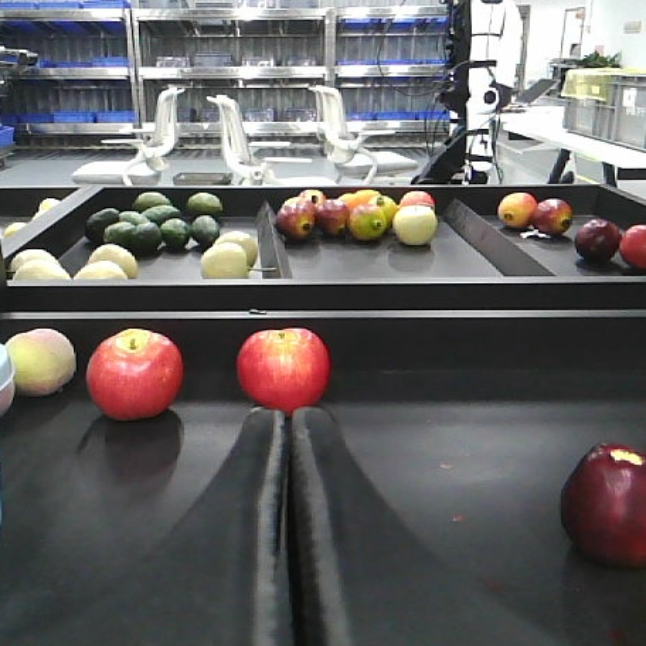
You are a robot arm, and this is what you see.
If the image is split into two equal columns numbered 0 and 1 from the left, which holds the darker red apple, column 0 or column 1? column 0
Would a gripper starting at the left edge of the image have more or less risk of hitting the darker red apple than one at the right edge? more
